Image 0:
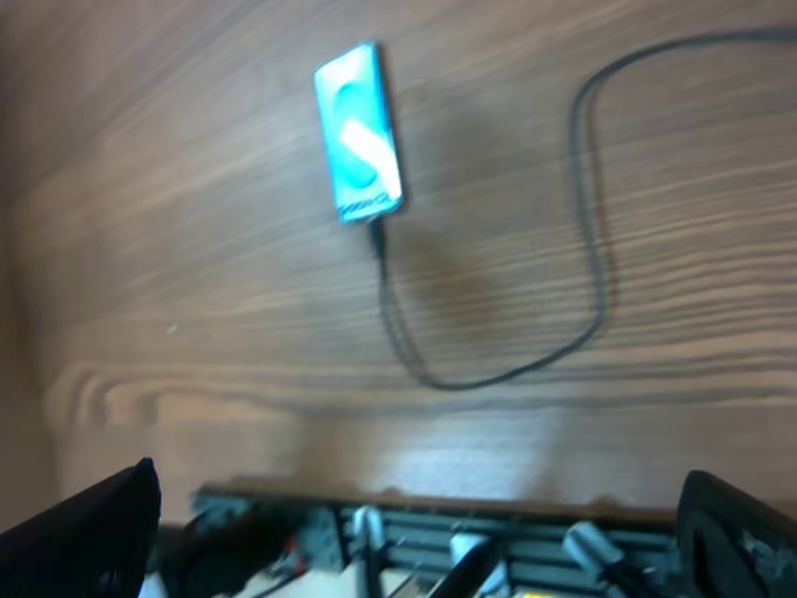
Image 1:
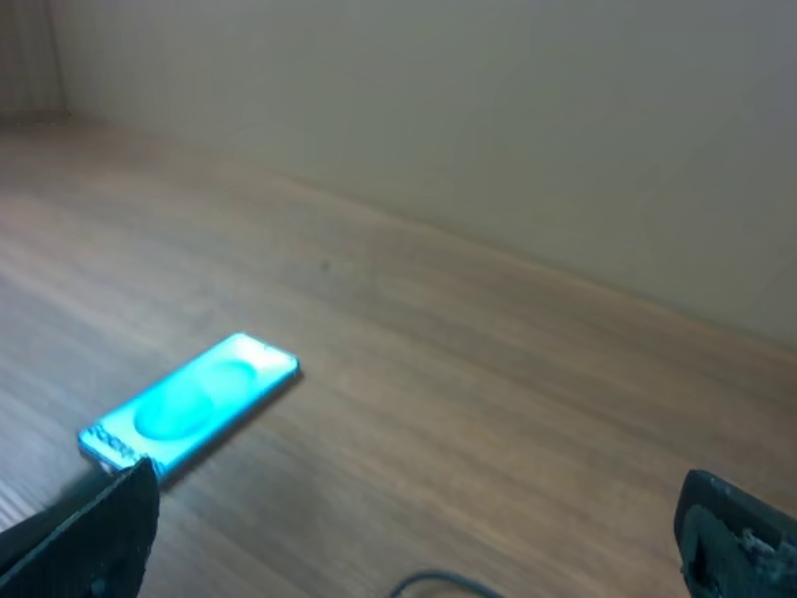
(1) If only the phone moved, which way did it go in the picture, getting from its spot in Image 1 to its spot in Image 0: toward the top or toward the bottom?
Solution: Toward the top.
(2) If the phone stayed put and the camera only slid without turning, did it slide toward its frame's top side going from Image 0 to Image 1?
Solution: Yes.
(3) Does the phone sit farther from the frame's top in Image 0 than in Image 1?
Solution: No.
